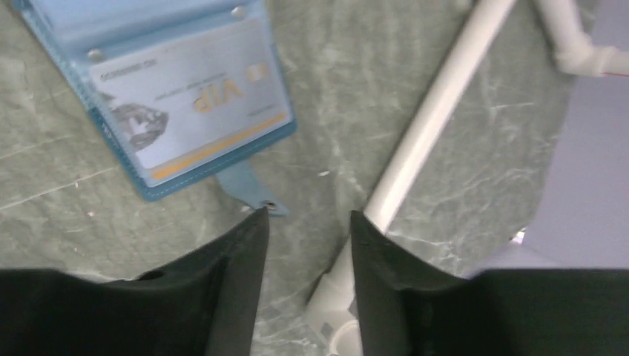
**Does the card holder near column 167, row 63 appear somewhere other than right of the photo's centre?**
yes

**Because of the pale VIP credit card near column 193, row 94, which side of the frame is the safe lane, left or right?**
right

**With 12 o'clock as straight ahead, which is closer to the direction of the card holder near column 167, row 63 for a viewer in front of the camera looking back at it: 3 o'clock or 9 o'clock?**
3 o'clock

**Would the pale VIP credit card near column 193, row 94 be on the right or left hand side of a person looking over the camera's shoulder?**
left

